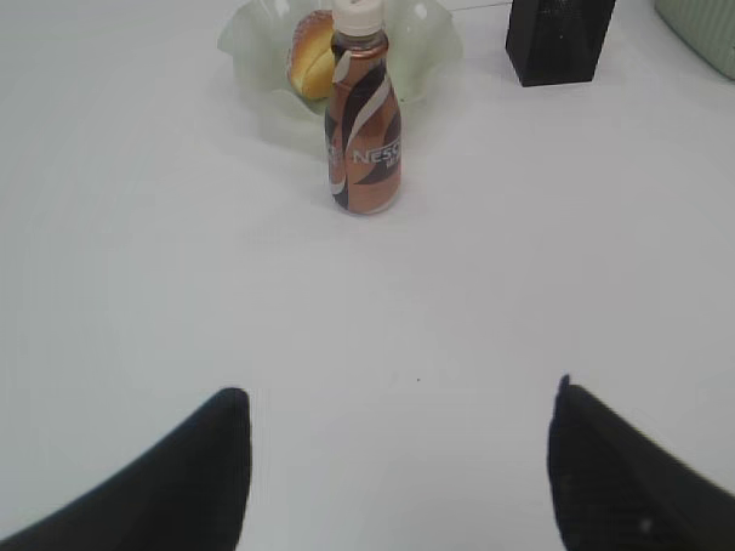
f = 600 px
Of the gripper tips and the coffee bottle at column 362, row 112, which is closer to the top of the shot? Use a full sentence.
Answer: The coffee bottle at column 362, row 112 is nearer the top of the shot than the gripper tips.
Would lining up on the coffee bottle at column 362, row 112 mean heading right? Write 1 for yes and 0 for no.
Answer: 0
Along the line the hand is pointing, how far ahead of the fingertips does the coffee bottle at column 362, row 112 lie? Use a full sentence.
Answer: The gripper's remaining advance to be level with the coffee bottle at column 362, row 112 is 32 cm.
